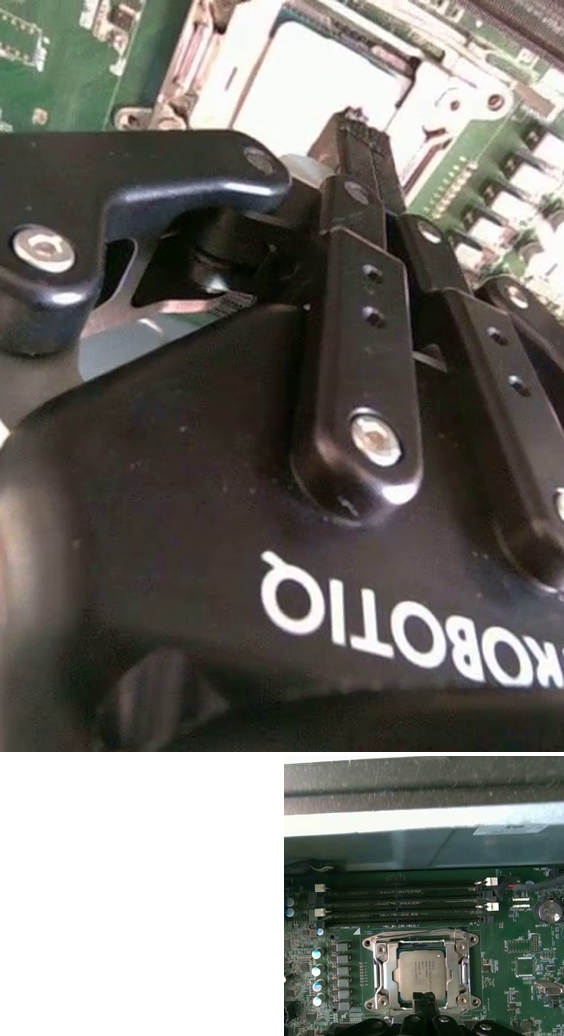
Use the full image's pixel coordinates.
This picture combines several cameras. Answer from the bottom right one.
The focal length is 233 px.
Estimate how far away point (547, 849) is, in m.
0.146
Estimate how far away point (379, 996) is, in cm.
20.1
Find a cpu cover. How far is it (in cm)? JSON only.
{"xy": [384, 973], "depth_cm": 20.1}
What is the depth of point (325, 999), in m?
0.207
